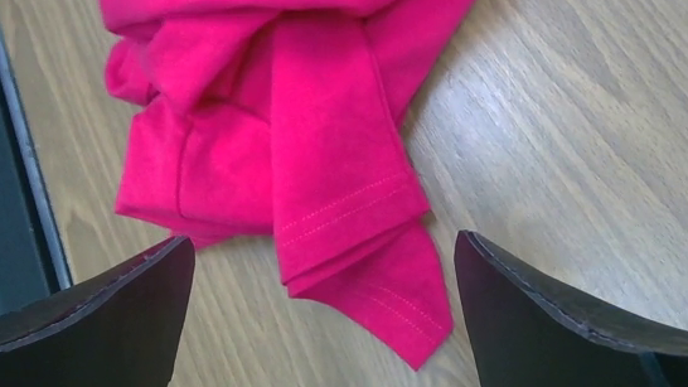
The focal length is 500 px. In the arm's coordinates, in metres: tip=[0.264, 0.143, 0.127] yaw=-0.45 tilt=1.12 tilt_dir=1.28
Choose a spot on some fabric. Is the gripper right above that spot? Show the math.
Fabric: pixel (282, 8)
Where the gripper would land: (391, 262)
Error right in the image ≈ -0.029 m
Error up in the image ≈ 0.103 m
Image right, in the arm's axes = (cos(yaw), sin(yaw)) = (cos(-0.45), sin(-0.45)) = (0.900, -0.435)
Image up, in the arm's axes = (-sin(yaw), cos(yaw)) = (0.435, 0.900)
Move = error right × image right + error up × image up = -0.029 × (0.900, -0.435) + 0.103 × (0.435, 0.900) = (0.019, 0.105) m
New position = tip + move = (0.264, 0.143) + (0.019, 0.105) = (0.283, 0.248) m
Length of the move = √(0.019² + 0.105²) = 0.107 m
Lined up (within 0.02 m)? 0.107 ≥ 0.02, so no
